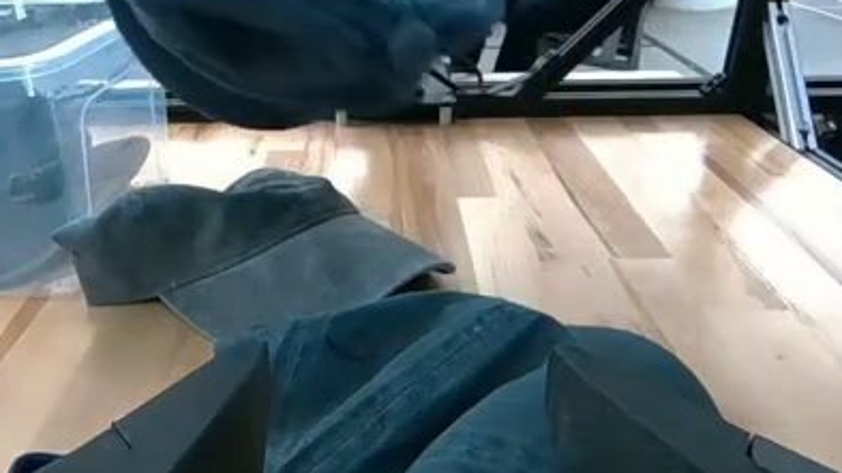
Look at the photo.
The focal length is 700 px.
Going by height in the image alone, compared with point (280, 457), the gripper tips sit higher.
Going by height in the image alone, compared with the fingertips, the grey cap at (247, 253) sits higher.
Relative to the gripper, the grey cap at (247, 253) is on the left.
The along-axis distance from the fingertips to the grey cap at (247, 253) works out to 0.280 m.
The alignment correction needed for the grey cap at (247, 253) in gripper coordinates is 0.075 m left and 0.078 m down.
